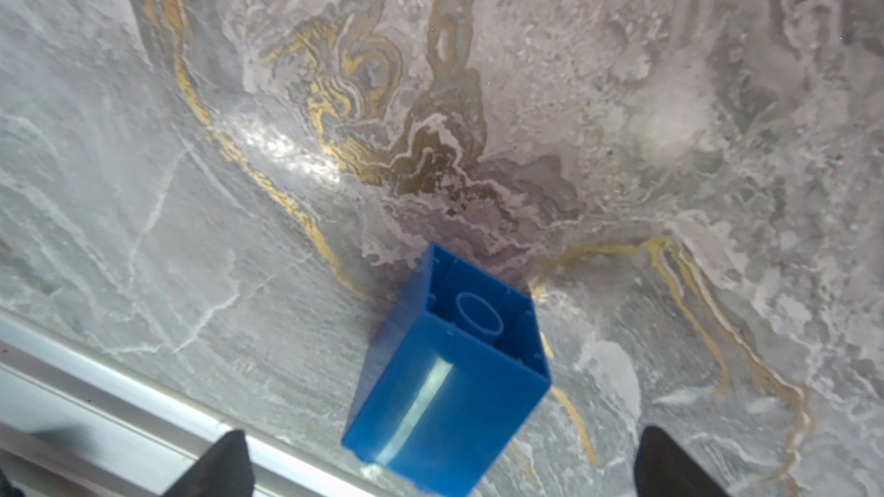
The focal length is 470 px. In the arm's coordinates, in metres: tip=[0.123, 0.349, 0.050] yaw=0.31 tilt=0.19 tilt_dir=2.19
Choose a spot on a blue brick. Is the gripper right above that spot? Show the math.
Blue brick: pixel (446, 388)
Spot straight below the gripper: (440, 431)
Offset right in the picture ≈ 0.001 m
Offset up in the picture ≈ 0.010 m
Picture right, in the arm's axes = (cos(yaw), sin(yaw)) = (cos(0.31), sin(0.31)) = (0.952, 0.305)
Picture up, in the arm's axes = (-sin(yaw), cos(yaw)) = (-0.305, 0.952)
Move = offset right · picture right + offset up · picture up = 0.001 · (0.952, 0.305) + 0.010 · (-0.305, 0.952) = (-0.002, 0.010) m
New position = tip + move = (0.123, 0.349) + (-0.002, 0.010) = (0.121, 0.359) m
Length of the move = √((-0.002)² + 0.010²) = 0.010 m
Lined up (within 0.02 m)? 0.010 < 0.02, so yes
